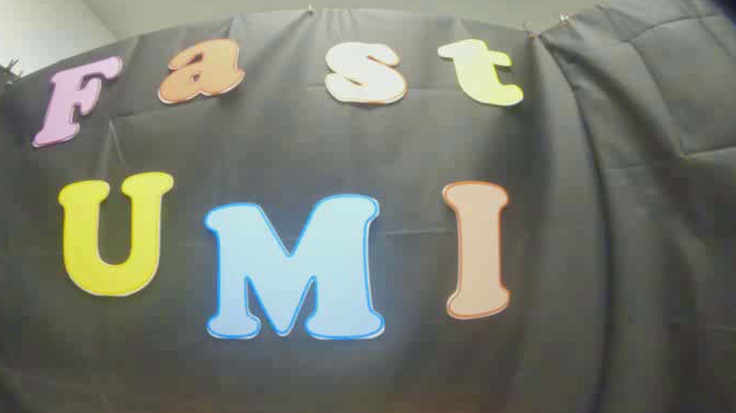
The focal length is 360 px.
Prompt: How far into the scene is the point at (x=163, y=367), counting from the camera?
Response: 0.500 metres from the camera.

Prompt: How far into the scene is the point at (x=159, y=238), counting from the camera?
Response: 0.569 metres from the camera.

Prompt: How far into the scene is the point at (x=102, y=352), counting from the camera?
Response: 0.480 metres from the camera.

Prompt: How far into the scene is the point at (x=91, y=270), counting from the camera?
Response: 0.525 metres from the camera.

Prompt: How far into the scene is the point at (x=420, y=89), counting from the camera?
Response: 0.745 metres from the camera.

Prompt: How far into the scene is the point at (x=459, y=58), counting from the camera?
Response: 0.791 metres from the camera.

